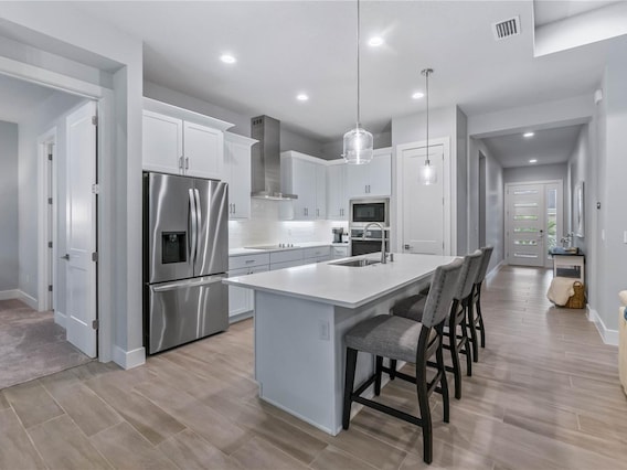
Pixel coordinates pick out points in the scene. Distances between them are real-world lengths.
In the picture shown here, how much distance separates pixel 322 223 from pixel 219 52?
3866mm

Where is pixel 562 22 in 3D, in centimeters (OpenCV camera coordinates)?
(241, -206, 305)

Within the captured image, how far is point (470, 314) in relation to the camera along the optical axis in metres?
2.79

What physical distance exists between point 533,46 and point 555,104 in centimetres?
176

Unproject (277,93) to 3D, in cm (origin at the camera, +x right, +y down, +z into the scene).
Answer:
(-45, -181, 417)

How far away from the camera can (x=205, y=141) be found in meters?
3.73

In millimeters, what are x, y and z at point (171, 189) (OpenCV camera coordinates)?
(-1377, -447, 3231)

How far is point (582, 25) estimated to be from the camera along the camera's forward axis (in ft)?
9.65

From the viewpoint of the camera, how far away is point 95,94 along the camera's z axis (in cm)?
292

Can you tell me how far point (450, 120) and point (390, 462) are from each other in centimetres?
430

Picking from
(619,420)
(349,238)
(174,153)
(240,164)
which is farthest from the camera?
(349,238)

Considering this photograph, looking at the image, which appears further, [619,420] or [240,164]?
[240,164]

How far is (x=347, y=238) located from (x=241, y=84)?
3391mm

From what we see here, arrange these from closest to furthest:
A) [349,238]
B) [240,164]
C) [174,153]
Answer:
[174,153], [240,164], [349,238]

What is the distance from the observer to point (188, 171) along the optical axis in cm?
354

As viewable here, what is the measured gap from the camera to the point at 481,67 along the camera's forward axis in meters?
3.41

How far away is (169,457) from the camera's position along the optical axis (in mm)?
1788

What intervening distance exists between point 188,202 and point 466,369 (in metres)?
3.04

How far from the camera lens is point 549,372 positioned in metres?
2.65

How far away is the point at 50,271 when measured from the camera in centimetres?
476

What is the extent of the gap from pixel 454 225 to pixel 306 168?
2.64m

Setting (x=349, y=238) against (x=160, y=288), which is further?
(x=349, y=238)

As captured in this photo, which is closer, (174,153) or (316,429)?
(316,429)
